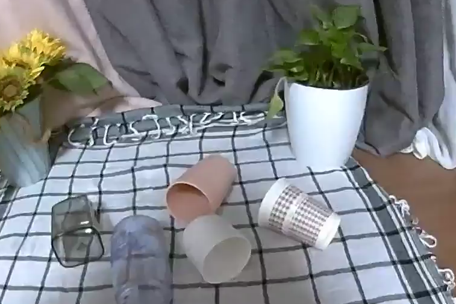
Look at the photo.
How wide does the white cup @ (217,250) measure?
A gripper closing on the white cup @ (217,250) needs an opening of about 8.6 centimeters.
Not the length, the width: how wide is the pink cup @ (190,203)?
In reality, the pink cup @ (190,203) is 6.5 centimeters wide.
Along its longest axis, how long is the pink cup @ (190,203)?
Along its longest axis, the pink cup @ (190,203) measures 12.0 centimeters.
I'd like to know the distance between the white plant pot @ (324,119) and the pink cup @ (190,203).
The pink cup @ (190,203) lies at a distance from the white plant pot @ (324,119) of about 24.4 centimeters.
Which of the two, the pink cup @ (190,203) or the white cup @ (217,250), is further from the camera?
Seen from the camera, of the pink cup @ (190,203) and the white cup @ (217,250) the further one is the pink cup.
